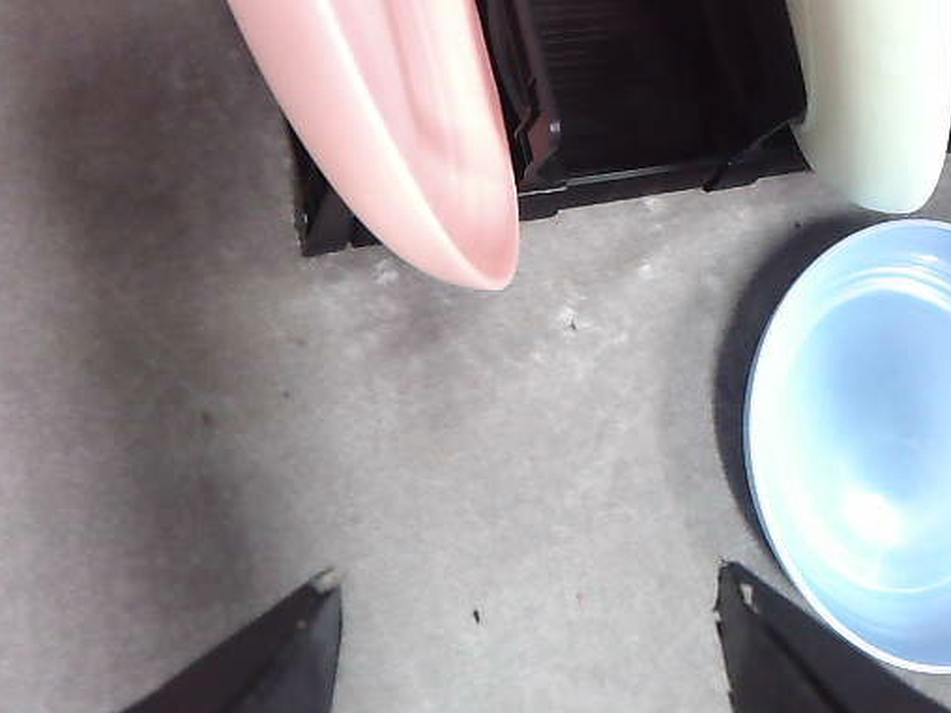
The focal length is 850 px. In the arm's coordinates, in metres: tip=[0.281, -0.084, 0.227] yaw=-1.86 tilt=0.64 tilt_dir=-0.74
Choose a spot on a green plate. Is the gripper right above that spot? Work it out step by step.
Green plate: at (875, 53)
Going straight down, the gripper lands at: (365, 578)
Error right in the image ~ 0.117 m
Error up in the image ~ 0.143 m
Image right, in the arm's axes = (cos(yaw), sin(yaw)) = (cos(-1.86), sin(-1.86)) = (-0.285, -0.958)
Image up, in the arm's axes = (-sin(yaw), cos(yaw)) = (0.958, -0.285)
Move = error right * image right + error up * image up = 0.117 * (-0.285, -0.958) + 0.143 * (0.958, -0.285) = (0.104, -0.153) m
New position = tip + move = (0.281, -0.084) + (0.104, -0.153) = (0.385, -0.237) m
Distance to move = sqrt(0.104**2 + (-0.153)**2) = 0.185 m
Lined up (within 0.02 m)? 0.185 >= 0.02, so no
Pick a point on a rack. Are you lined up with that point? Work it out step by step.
Rack: at (650, 72)
Going straight down, the gripper lands at: (365, 578)
Error right in the image ~ 0.113 m
Error up in the image ~ 0.216 m
Image right, in the arm's axes = (cos(yaw), sin(yaw)) = (cos(-1.86), sin(-1.86)) = (-0.285, -0.958)
Image up, in the arm's axes = (-sin(yaw), cos(yaw)) = (0.958, -0.285)
Move = error right * image right + error up * image up = 0.113 * (-0.285, -0.958) + 0.216 * (0.958, -0.285) = (0.175, -0.170) m
New position = tip + move = (0.281, -0.084) + (0.175, -0.170) = (0.456, -0.254) m
Distance to move = sqrt(0.175**2 + (-0.170)**2) = 0.244 m
Lined up (within 0.02 m)? 0.244 >= 0.02, so no
